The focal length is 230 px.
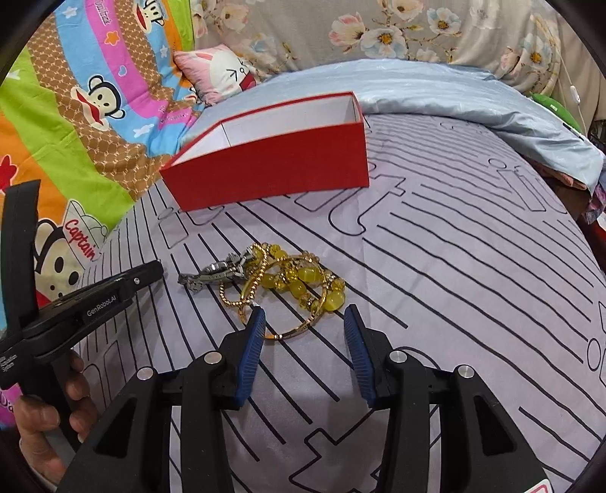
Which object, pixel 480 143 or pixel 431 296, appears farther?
pixel 480 143

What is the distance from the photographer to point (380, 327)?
125mm

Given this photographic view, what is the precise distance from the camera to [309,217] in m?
0.20

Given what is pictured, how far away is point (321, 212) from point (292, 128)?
0.722ft

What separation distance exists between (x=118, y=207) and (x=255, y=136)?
0.30 meters

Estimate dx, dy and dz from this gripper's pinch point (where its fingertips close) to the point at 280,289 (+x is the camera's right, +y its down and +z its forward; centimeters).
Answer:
(-1.7, -1.3, 2.7)

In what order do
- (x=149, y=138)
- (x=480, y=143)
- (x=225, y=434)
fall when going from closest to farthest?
(x=225, y=434), (x=480, y=143), (x=149, y=138)

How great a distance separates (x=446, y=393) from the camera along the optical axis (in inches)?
2.38

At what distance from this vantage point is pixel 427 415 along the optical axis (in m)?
0.05

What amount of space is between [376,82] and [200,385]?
27.92 inches

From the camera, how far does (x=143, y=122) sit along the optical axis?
0.48m

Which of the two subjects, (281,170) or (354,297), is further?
(281,170)

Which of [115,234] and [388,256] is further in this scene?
[115,234]

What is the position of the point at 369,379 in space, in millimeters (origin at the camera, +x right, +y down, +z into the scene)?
(22, 42, 69)

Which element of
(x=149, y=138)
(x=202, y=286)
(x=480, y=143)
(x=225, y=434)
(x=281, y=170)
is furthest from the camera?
(x=149, y=138)

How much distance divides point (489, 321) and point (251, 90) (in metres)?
1.07

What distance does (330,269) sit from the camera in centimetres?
16.1

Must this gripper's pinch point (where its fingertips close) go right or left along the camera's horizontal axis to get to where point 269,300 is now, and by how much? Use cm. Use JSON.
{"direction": "left", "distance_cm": 2.4}

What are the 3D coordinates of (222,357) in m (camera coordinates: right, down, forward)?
(-0.030, 0.037, 0.076)

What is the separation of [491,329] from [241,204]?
0.25m

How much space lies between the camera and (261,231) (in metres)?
0.21

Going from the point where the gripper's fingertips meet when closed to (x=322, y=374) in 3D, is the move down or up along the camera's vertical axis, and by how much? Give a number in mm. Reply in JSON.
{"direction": "down", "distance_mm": 28}

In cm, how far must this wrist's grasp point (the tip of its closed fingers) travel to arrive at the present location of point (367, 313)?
3.7

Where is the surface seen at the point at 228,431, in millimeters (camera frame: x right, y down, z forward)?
(-42, 98, 99)

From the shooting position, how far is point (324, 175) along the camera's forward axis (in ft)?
0.69

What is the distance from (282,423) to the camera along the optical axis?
0.325 ft

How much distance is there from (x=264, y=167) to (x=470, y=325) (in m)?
0.21
